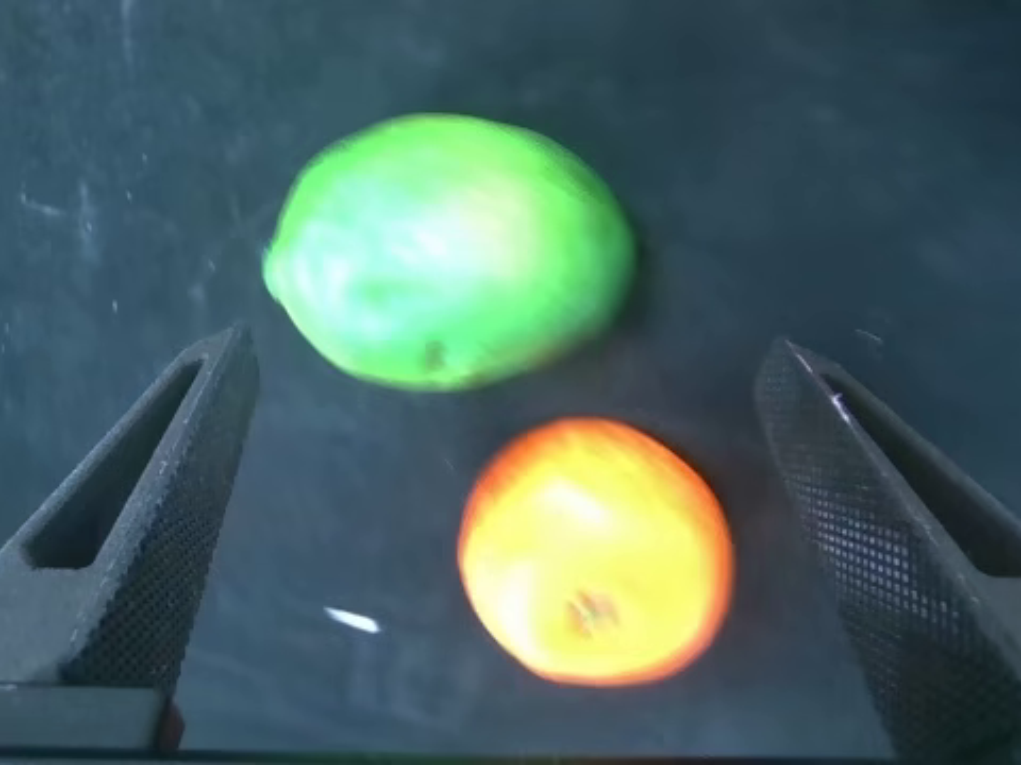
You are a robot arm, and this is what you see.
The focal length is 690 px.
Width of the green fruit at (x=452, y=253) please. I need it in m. ~0.077 m.
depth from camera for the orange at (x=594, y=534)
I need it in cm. ~17.3 cm.
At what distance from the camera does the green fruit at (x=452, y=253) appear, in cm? ~13.5 cm.
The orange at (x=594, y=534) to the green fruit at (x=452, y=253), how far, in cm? ~8.2 cm.
